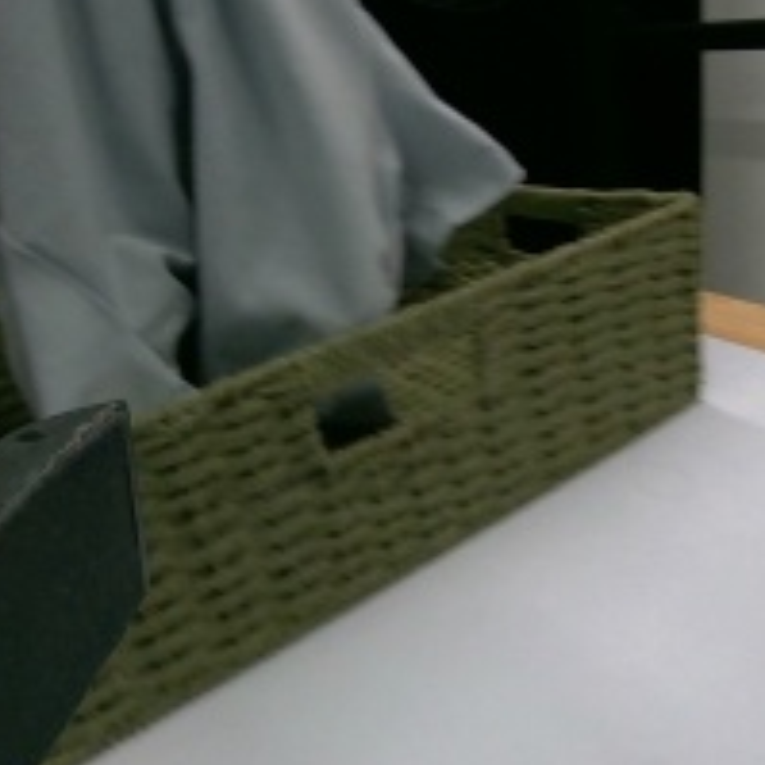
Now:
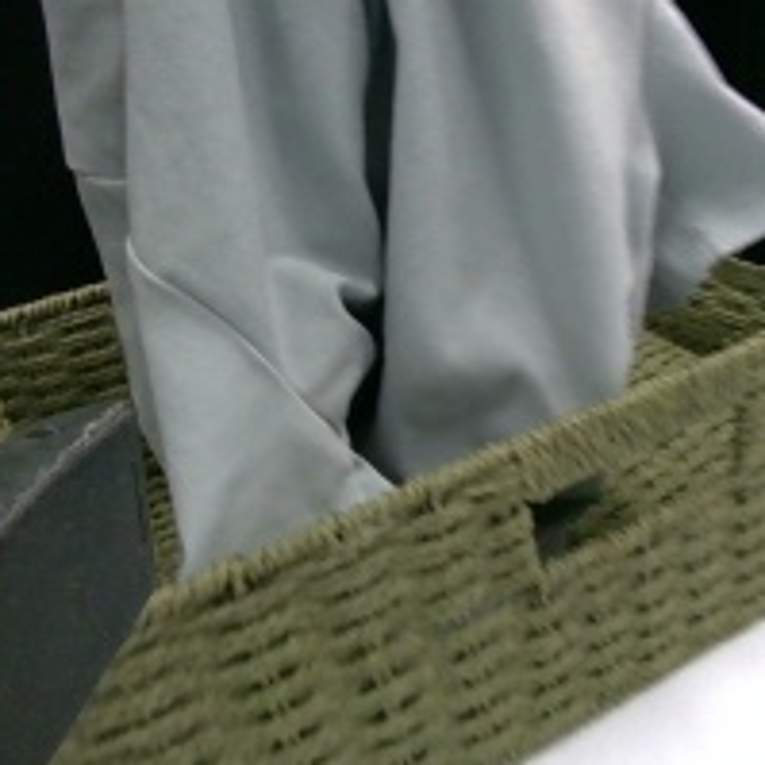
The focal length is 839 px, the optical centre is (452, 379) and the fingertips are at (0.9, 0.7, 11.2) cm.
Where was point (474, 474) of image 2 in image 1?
[265, 378]
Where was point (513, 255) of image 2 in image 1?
[291, 230]
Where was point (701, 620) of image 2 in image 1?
[468, 505]
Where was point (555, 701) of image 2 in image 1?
[353, 567]
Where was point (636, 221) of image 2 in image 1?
[384, 201]
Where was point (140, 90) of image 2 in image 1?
[3, 114]
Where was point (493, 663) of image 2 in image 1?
[298, 531]
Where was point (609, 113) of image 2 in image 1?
[350, 122]
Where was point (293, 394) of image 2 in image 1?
[129, 331]
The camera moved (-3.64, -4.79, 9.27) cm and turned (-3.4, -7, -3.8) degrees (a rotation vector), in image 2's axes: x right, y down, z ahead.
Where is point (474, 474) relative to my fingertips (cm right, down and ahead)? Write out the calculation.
Same point in image 1: (265, 378)
Lens distortion: small
Corrected for the turn = (265, 378) rotated by (3.4, 7, 3.8) degrees = (372, 320)
Shift in y = 320 - 474 = -154 px
Pixels from centre = 320 - 379 = -59 px
Depth = (focal length * move down - pixels from centre * move ahead) / shift = (839 * (-4.79) - (-59) * 9.27) / (-154) = (-4018.81 - (-546.93)) / (-154) = -3471.88 / (-154) = 22.5 cm
Right of the camera = (x - centre x) * depth / focal length = (474 - 452) * 22.5 / 839 = 0.6 cm
Down from the camera = (y - centre y) * depth / focal length = (474 - 379) * 22.5 / 839 = 2.5 cm
From the fingertips = (right, down, depth) - fingertips = (0.6, 2.5, 22.5) - (0.9, 0.7, 11.2) = (-0.3, 1.8, 11.3) cm
Would closing now pinch that exact spot? no
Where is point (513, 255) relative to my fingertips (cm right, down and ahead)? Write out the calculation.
Same point in image 1: (291, 230)
Lens distortion: small
Corrected for the turn = (291, 230) rotated by (3.4, 7, 3.8) degrees = (406, 174)
Shift in x = 406 - 513 = -107 px
Pixels from centre = 406 - 452 = -46 px
Depth = (focal length * move right - pixels from centre * move ahead) / shift = (839 * (-3.64) - (-46) * 9.27) / (-107) = (-3053.96 - (-426.42)) / (-107) = -2627.54 / (-107) = 24.6 cm
Right of the camera = (x - centre x) * depth / focal length = (513 - 452) * 24.6 / 839 = 1.8 cm
Down from the camera = (y - centre y) * depth / focal length = (255 - 379) * 24.6 / 839 = -3.6 cm
From the fingertips = (right, down, depth) - fingertips = (1.8, -3.6, 24.6) - (0.9, 0.7, 11.2) = (0.9, -4.3, 13.4) cm
Would closing now pinch that exact spot? no
